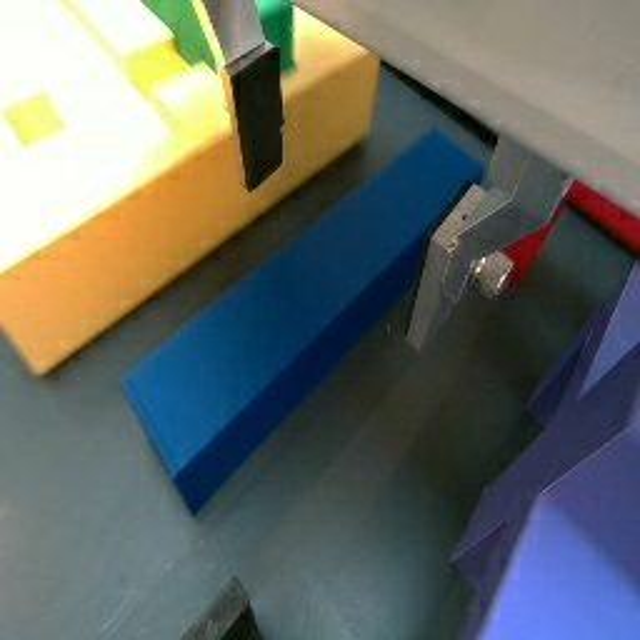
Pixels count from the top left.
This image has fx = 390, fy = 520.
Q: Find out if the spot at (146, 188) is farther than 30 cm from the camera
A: nope
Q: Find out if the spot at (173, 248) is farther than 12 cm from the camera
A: yep
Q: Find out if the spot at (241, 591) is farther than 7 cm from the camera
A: yep
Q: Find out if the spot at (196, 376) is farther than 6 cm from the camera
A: yep
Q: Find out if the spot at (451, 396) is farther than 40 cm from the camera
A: nope
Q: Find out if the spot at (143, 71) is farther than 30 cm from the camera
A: nope
